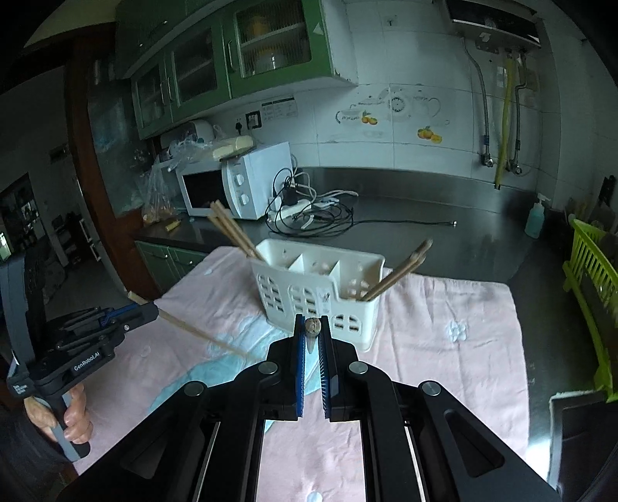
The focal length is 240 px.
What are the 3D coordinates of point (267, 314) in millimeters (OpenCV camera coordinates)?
(-73, 92, 411)

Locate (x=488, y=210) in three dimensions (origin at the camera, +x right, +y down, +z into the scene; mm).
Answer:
(745, -214, 757)

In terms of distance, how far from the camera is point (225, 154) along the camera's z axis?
0.86m

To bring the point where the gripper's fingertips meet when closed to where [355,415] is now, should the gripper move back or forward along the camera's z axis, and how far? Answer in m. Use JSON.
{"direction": "back", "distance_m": 0.067}

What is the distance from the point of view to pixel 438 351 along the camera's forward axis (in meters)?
0.32

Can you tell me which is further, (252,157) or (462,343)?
(252,157)

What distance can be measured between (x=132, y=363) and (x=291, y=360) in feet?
1.54

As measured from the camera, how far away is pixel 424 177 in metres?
0.83

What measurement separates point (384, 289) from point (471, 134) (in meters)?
0.85

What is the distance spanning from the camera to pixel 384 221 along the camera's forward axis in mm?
751

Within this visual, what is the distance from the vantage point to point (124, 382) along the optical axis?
12.17 inches

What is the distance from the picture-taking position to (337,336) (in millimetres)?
347

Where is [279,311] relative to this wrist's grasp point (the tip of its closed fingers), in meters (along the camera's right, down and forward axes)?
(-0.047, 0.042, 0.250)

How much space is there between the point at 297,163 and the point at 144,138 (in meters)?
0.88

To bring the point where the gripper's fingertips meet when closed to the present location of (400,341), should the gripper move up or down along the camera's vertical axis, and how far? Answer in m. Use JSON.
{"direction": "down", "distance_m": 0.093}

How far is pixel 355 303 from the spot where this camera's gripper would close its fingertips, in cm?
18.0

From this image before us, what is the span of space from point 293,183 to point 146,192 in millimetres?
840

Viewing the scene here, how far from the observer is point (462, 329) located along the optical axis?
0.34m

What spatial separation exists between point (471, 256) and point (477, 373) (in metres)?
0.37

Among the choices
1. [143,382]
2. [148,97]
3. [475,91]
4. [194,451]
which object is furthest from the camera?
[148,97]

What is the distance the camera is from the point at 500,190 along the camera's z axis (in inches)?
27.23

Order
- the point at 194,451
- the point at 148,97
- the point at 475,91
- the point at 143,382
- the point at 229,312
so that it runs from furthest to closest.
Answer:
the point at 148,97, the point at 475,91, the point at 229,312, the point at 143,382, the point at 194,451

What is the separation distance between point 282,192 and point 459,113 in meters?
0.77

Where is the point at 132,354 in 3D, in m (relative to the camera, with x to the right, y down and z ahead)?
(-0.368, 0.193, 0.368)

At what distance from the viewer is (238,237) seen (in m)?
0.33

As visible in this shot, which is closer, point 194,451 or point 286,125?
point 194,451
